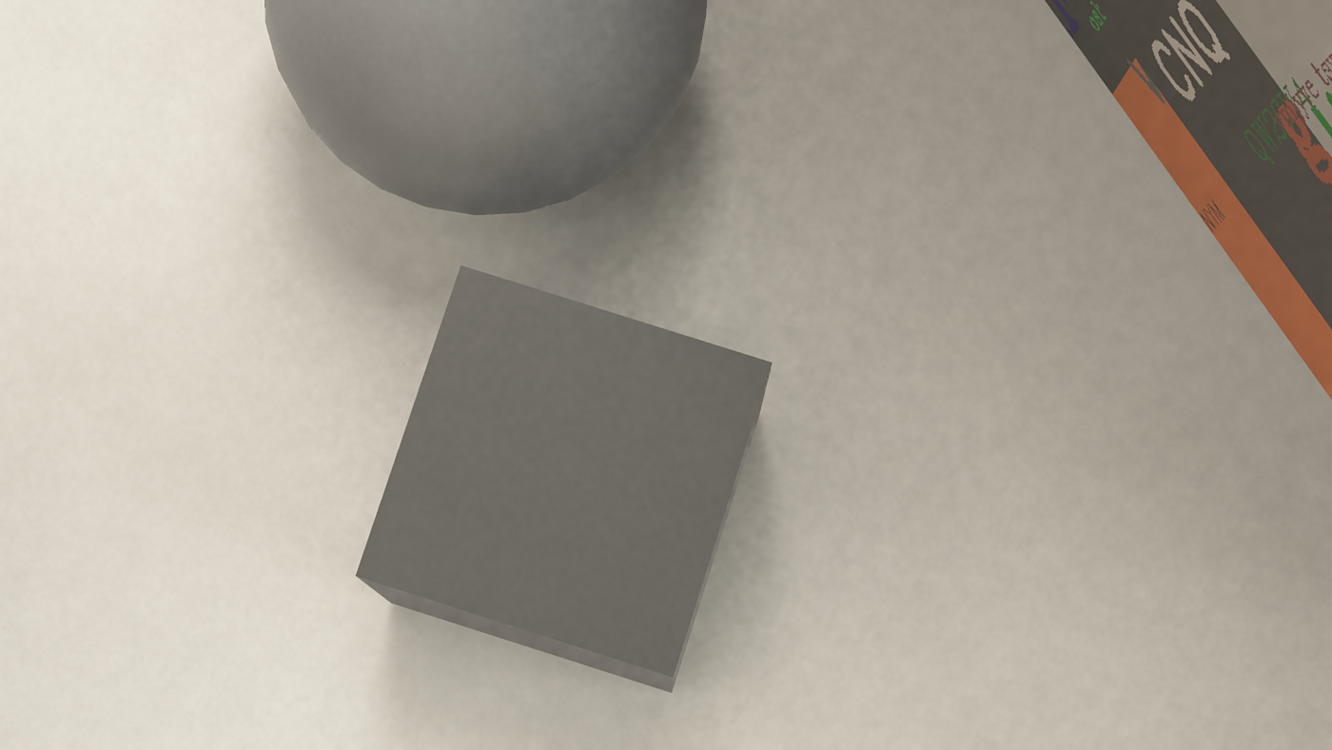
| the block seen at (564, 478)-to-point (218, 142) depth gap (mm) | 48 |
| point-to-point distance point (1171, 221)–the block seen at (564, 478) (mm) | 100 |
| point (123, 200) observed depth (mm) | 345 |
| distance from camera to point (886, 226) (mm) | 345 |
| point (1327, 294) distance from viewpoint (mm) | 318 |
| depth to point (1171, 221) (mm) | 345 |
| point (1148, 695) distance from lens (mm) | 333 |
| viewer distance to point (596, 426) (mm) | 299 |
